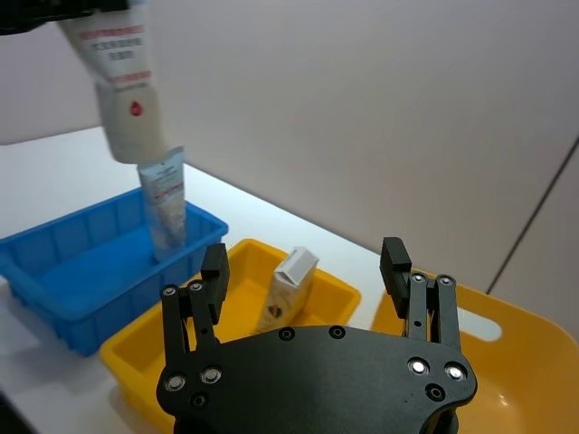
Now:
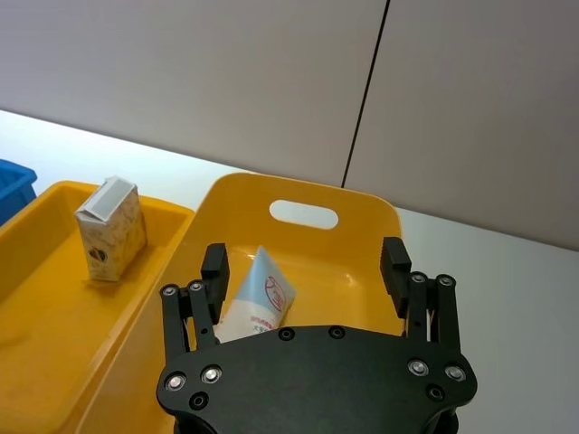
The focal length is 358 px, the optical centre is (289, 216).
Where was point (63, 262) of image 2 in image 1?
[233, 308]
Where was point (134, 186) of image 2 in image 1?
[316, 259]
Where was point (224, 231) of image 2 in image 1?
[382, 316]
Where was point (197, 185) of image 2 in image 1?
[345, 264]
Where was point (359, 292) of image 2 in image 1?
[512, 418]
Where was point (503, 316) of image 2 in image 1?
out of view
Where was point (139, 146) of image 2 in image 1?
[294, 218]
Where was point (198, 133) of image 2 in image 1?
[352, 217]
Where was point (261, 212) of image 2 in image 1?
hidden
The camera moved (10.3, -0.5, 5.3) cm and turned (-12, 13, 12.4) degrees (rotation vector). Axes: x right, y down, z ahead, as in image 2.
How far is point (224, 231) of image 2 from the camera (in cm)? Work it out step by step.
In image 1: (382, 316)
Lens distortion: small
Without the rotation = (382, 316) rotated by (12, -13, -12.4) degrees = (308, 225)
Shift in x = 308 − 224 = 84 px
Pixels from centre = 308 − 289 = 19 px
Depth = (focal length × move right − pixels from centre × move ahead) / shift = (358 × 10.3 − 19 × 5.3) / 84 = (3687.4 − 100.7) / 84 = 3586.7 / 84 = 42.7 cm
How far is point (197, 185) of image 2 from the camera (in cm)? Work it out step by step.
In image 1: (345, 264)
Lens distortion: small
Without the rotation = (345, 264) rotated by (12, -13, -12.4) degrees = (264, 185)
Shift in x = 264 − 197 = 67 px
Pixels from centre = 264 − 289 = -25 px
Depth = (focal length × move right − pixels from centre × move ahead) / shift = (358 × 10.3 − (-25) × 5.3) / 67 = (3687.4 − (-132.5)) / 67 = 3819.9 / 67 = 57.0 cm
